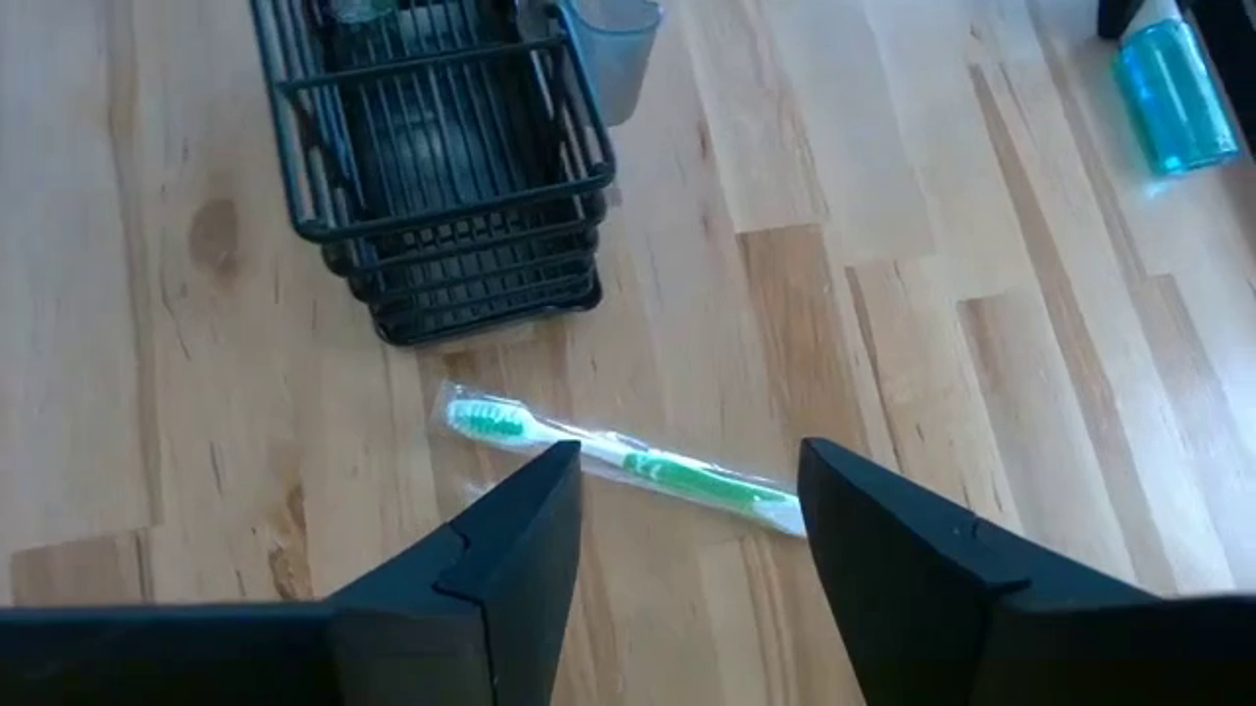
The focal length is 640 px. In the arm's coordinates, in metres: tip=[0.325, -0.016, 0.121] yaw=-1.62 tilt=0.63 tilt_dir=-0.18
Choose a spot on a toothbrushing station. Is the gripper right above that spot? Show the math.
Toothbrushing station: at (432, 167)
Spot straight below the gripper: (636, 497)
Gap right in the image ≈ -0.081 m
Gap up in the image ≈ 0.123 m
Image right, in the arm's axes = (cos(yaw), sin(yaw)) = (cos(-1.62), sin(-1.62)) = (-0.049, -0.999)
Image up, in the arm's axes = (-sin(yaw), cos(yaw)) = (0.999, -0.049)
Move = gap right × image right + gap up × image up = -0.081 × (-0.049, -0.999) + 0.123 × (0.999, -0.049) = (0.127, 0.075) m
Target = tip + move = (0.325, -0.016) + (0.127, 0.075) = (0.452, 0.059) m
Distance to move = √(0.127² + 0.075²) = 0.147 m
Lined up (within 0.02 m)? 0.147 ≥ 0.02, so no
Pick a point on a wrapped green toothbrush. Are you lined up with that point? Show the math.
Wrapped green toothbrush: at (625, 463)
Spot straight below the gripper: (636, 497)
Gap right in the image ≈ -0.005 m
Gap up in the image ≈ 0.012 m
Image right, in the arm's axes = (cos(yaw), sin(yaw)) = (cos(-1.62), sin(-1.62)) = (-0.049, -0.999)
Image up, in the arm's axes = (-sin(yaw), cos(yaw)) = (0.999, -0.049)
Move = gap right × image right + gap up × image up = -0.005 × (-0.049, -0.999) + 0.012 × (0.999, -0.049) = (0.012, 0.004) m
Target = tip + move = (0.325, -0.016) + (0.012, 0.004) = (0.337, -0.012) m
Distance to move = √(0.012² + 0.004²) = 0.013 m
Lined up (within 0.02 m)? 0.013 < 0.02, so yes
